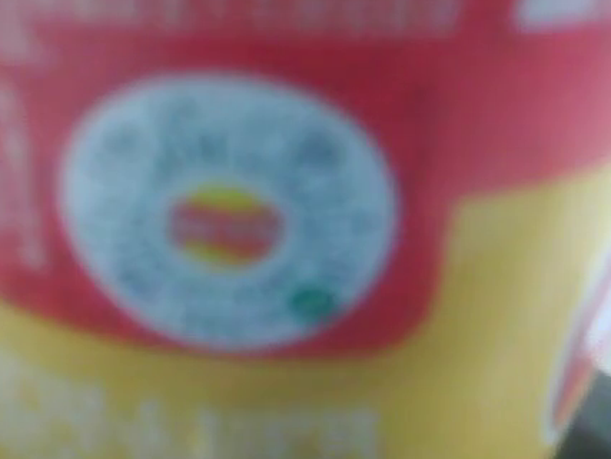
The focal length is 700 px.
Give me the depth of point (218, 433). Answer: Depth: 6.0 centimeters.
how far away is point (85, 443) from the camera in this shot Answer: Depth: 6.2 centimeters.
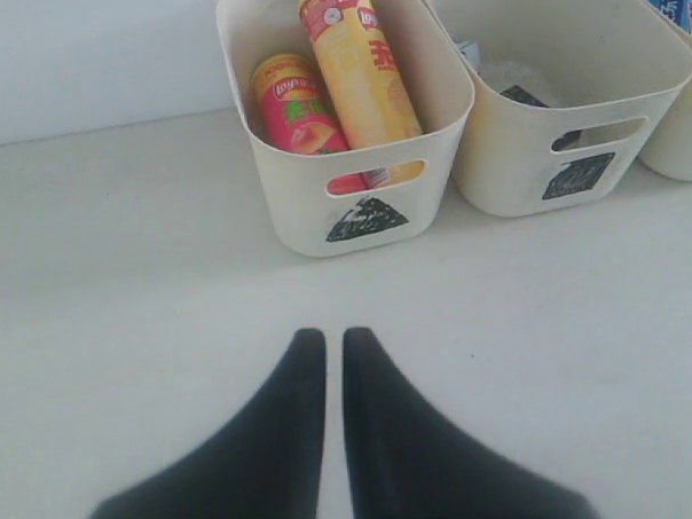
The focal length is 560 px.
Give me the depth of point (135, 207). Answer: Depth: 54.8 centimeters.
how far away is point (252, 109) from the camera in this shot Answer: Depth: 56.8 centimeters.
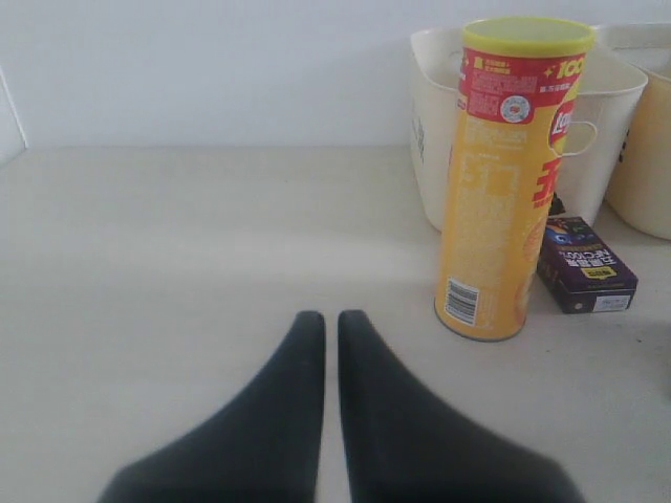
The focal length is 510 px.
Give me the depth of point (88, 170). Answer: Depth: 63.5 centimeters.
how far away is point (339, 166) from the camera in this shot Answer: Depth: 62.7 centimeters.
